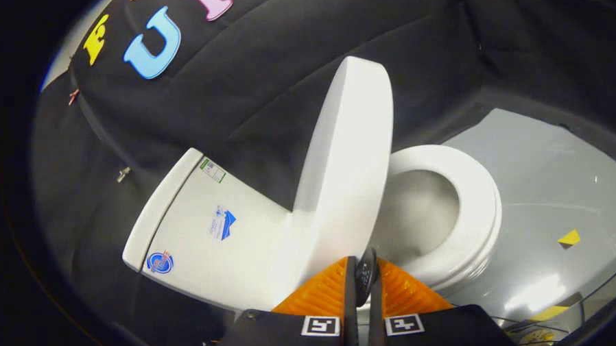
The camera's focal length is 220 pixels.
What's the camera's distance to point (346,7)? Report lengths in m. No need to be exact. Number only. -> 0.56
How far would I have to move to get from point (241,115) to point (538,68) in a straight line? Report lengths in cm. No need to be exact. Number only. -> 118
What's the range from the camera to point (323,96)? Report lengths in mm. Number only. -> 794
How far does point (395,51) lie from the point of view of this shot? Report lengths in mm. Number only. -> 658
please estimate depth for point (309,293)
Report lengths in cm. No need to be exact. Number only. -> 10
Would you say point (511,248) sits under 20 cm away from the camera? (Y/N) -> N.
